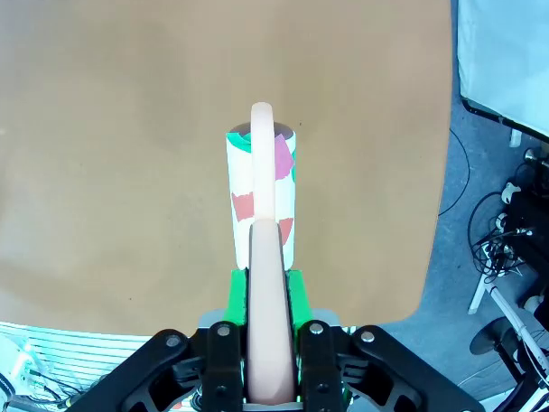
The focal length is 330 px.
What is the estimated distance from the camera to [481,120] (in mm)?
1166

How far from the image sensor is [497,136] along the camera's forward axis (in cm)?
119.7

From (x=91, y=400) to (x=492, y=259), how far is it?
182.2 cm

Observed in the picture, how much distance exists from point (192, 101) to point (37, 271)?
0.394m

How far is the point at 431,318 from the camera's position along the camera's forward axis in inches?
62.94

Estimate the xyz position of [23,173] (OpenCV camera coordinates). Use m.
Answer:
(-0.366, -0.049, 0.379)

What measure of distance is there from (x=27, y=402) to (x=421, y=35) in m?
1.439

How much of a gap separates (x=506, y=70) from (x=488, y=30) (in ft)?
0.517

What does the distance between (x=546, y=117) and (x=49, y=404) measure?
5.546ft

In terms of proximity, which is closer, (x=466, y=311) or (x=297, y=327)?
(x=297, y=327)

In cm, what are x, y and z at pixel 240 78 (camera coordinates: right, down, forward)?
(-3.7, -14.1, 34.3)

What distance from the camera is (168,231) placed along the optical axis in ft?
1.369

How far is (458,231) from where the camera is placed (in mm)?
1383

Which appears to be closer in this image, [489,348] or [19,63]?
[19,63]

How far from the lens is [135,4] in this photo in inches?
11.91

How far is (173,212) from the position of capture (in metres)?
0.407

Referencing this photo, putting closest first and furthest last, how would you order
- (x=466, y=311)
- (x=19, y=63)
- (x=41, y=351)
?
(x=19, y=63)
(x=41, y=351)
(x=466, y=311)

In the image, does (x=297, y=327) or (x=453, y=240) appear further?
(x=453, y=240)

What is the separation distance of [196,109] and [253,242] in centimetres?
24.7

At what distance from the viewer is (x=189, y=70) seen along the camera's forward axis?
0.338 meters

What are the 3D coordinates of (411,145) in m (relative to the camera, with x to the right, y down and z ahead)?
(0.168, -0.075, 0.374)

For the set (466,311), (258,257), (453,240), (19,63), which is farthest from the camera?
(466,311)

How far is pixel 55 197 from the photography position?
39.5 centimetres
